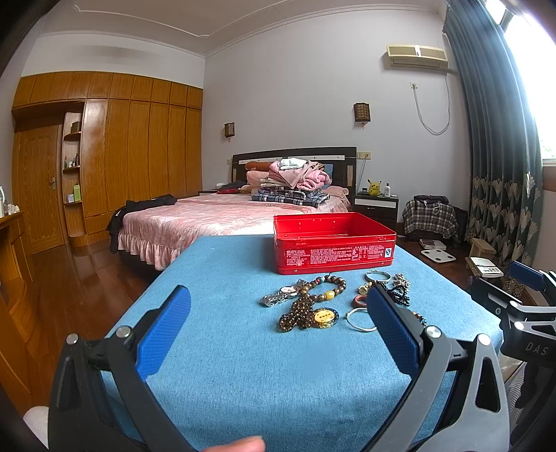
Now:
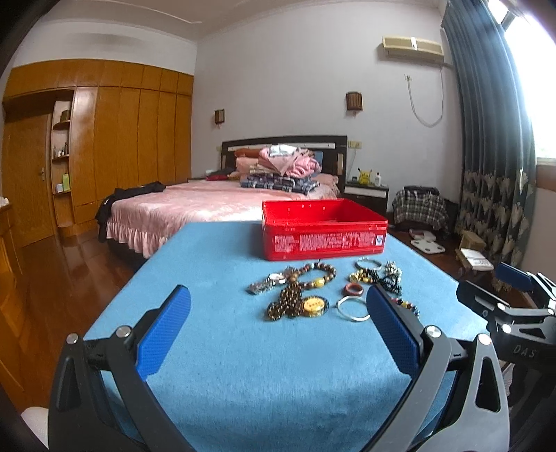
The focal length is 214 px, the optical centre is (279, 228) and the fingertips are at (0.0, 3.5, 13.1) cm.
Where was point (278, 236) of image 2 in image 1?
[289, 250]
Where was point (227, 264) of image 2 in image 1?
[239, 277]
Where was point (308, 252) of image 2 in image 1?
[319, 266]
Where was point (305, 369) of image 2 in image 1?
[315, 376]
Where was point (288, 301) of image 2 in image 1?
[300, 313]
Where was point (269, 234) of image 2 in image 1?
[281, 248]
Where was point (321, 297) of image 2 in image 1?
[332, 309]
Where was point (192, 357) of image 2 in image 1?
[206, 365]
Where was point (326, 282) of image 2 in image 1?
[336, 294]
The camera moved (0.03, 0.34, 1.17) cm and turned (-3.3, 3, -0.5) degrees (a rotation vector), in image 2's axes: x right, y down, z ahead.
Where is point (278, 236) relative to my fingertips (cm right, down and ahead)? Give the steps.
Match in image 1: (289, 250)
Lens distortion: small
Without the rotation = (289, 250) rotated by (3.3, -3, 0.5) degrees = (278, 238)
Shift in y = 238 - 236 = 2 px, too small to triangulate
Depth by eye ≈ 37.0 cm
Right of the camera = (x - centre x) * depth / focal length = (278 - 279) * 37.0 / 214 = -0.2 cm
Down from the camera = (y - centre y) * depth / focal length = (236 - 228) * 37.0 / 214 = 1.4 cm
Offset = (right, down, depth) - fingertips = (-0.2, 1.4, 37.0) - (0.0, 3.5, 13.1) = (-0.2, -2.1, 23.9) cm
Is that point where the fingertips would close? no
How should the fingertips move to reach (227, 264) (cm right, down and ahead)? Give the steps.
Match in image 1: (239, 277)
Lens distortion: small
Without the rotation = (239, 277) rotated by (3.3, -3, 0.5) degrees = (227, 264)
Shift in x = 227 - 227 = 0 px, too small to triangulate
Depth by eye ≈ 37.2 cm
Right of the camera ≈ -9.4 cm
Down from the camera ≈ 6.4 cm
Offset = (right, down, depth) - fingertips = (-9.4, 6.4, 37.2) - (0.0, 3.5, 13.1) = (-9.4, 2.9, 24.1) cm
Is that point where the fingertips would close? no
